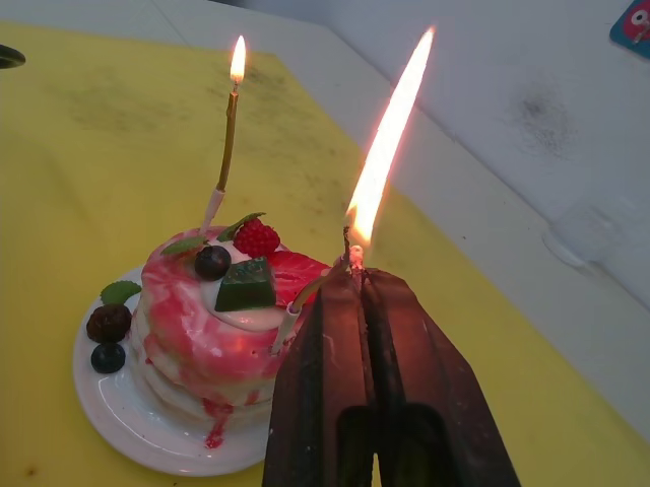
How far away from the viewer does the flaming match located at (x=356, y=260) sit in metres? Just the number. 0.100
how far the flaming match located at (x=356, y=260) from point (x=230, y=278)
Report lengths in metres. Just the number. 0.069
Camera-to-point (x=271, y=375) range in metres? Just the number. 0.157
